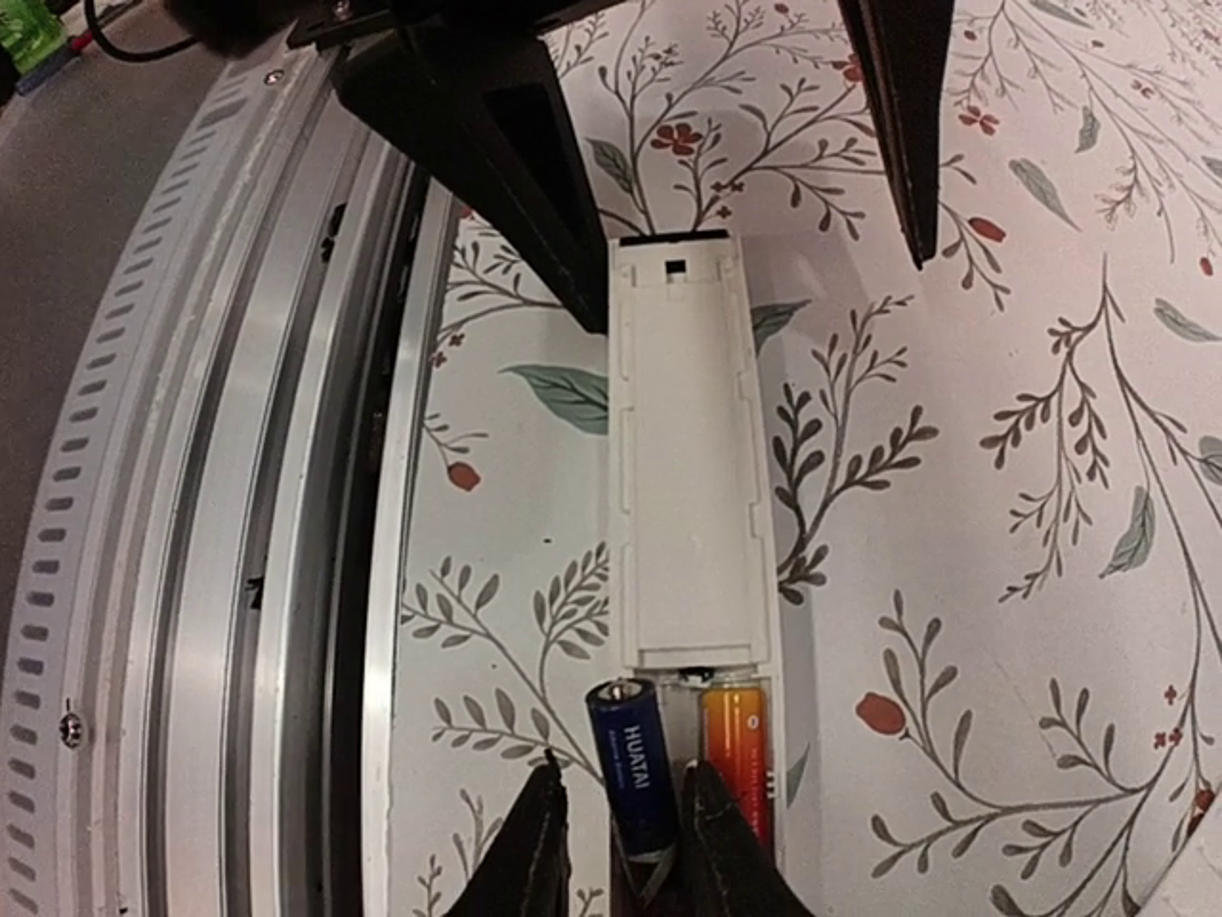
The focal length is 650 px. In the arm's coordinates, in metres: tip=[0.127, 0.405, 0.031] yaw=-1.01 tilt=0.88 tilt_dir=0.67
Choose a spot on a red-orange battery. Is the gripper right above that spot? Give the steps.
Red-orange battery: pixel (736, 711)
Spot straight below the gripper: (622, 787)
Offset right in the picture ≈ 0.019 m
Offset up in the picture ≈ 0.011 m
Picture right, in the arm's axes = (cos(yaw), sin(yaw)) = (cos(-1.01), sin(-1.01)) = (0.532, -0.847)
Picture up, in the arm's axes = (-sin(yaw), cos(yaw)) = (0.847, 0.532)
Move = offset right × picture right + offset up × picture up = 0.019 × (0.532, -0.847) + 0.011 × (0.847, 0.532) = (0.019, -0.010) m
New position = tip + move = (0.127, 0.405) + (0.019, -0.010) = (0.146, 0.395) m
Length of the move = √(0.019² + (-0.010)²) = 0.021 m
Lined up (within 0.02 m)? 0.021 ≥ 0.02, so no
